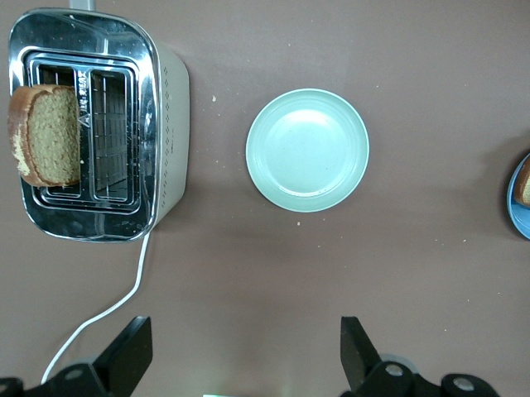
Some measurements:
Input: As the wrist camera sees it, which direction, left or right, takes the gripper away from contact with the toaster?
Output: right
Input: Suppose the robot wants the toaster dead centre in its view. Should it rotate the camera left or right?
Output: left
